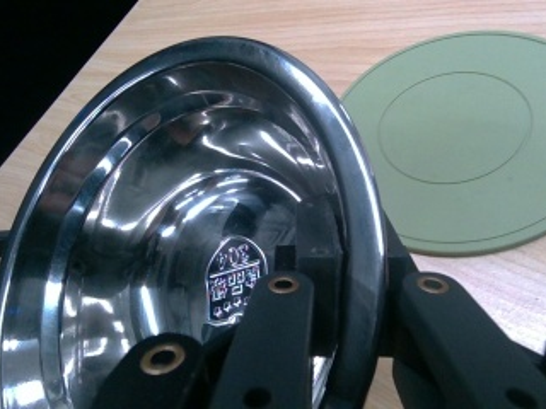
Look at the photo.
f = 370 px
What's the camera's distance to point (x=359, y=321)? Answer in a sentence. The range from the camera to point (x=359, y=321) is 7.4 centimeters.
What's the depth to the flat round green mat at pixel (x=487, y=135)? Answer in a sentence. The z-distance from the camera to the flat round green mat at pixel (x=487, y=135) is 19.7 centimeters.
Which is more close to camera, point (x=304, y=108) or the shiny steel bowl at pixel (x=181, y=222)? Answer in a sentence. Between point (x=304, y=108) and the shiny steel bowl at pixel (x=181, y=222), the one closer to the camera is point (x=304, y=108).
